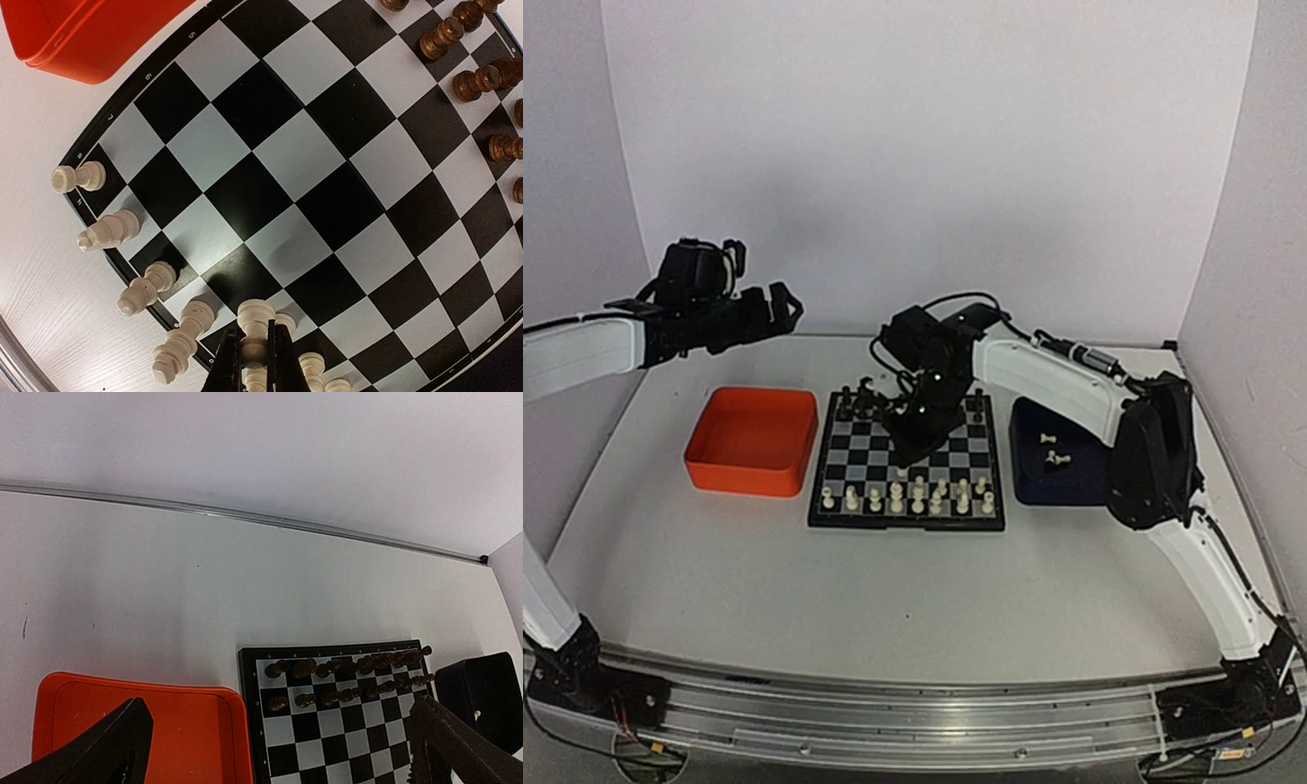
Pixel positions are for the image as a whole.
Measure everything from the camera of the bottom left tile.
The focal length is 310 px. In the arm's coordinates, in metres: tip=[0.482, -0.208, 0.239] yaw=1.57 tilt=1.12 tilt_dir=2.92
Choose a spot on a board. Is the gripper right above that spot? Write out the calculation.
Board: pixel (333, 726)
Where the gripper would land: (184, 739)
Gap right in the picture ≈ 0.160 m
Gap up in the picture ≈ 0.023 m
Picture right, in the arm's axes = (cos(yaw), sin(yaw)) = (cos(1.57), sin(1.57)) = (0.001, 1.000)
Picture up, in the arm's axes = (-sin(yaw), cos(yaw)) = (-1.000, 0.001)
Move = gap right * picture right + gap up * picture up = 0.160 * (0.001, 1.000) + 0.023 * (-1.000, 0.001) = (-0.023, 0.160) m
Target = tip + move = (0.482, -0.208) + (-0.023, 0.160) = (0.459, -0.048) m
Distance to move = sqrt((-0.023)^2 + 0.160^2) = 0.162 m
Lined up (within 0.02 m)? 0.162 >= 0.02, so no
